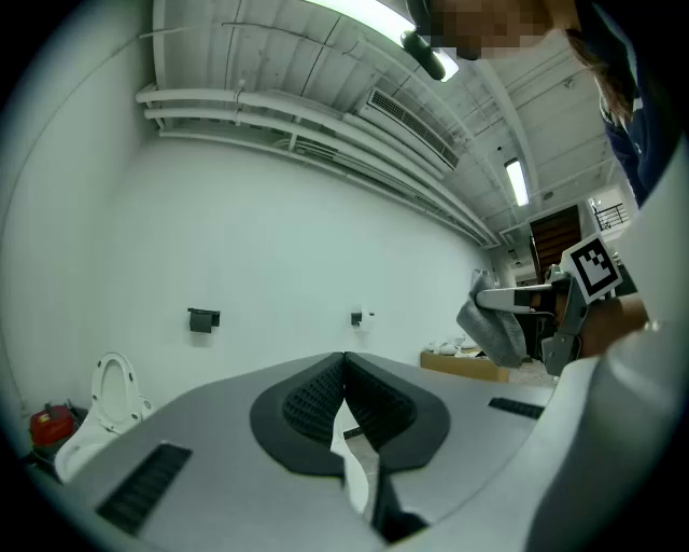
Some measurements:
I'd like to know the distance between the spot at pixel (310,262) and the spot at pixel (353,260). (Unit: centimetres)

About 42 centimetres apart.

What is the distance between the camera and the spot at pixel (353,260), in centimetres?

Close to 155 centimetres.

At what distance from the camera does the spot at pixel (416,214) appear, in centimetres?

The camera is 225 centimetres from the spot at pixel (416,214).

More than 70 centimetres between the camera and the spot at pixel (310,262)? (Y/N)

Y

